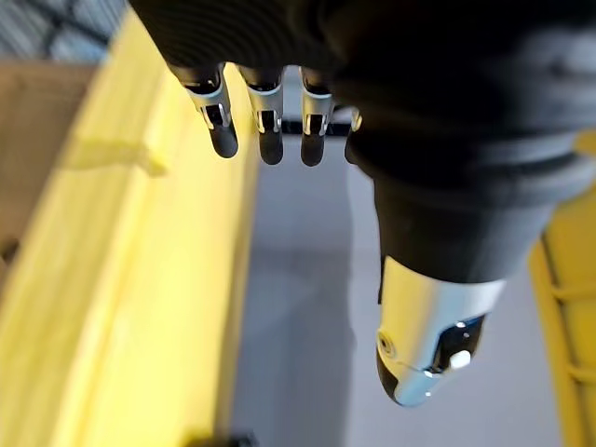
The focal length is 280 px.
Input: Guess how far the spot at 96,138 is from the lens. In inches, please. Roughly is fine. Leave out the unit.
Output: 8
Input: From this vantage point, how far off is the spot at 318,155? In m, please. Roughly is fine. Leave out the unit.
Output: 0.17
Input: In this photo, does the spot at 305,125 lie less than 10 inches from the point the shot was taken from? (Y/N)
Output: Y
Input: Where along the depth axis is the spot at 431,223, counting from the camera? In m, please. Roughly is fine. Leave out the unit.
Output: 0.06
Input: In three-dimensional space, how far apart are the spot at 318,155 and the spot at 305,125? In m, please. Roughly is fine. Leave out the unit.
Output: 0.02
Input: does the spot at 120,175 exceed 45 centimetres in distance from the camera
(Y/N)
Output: N
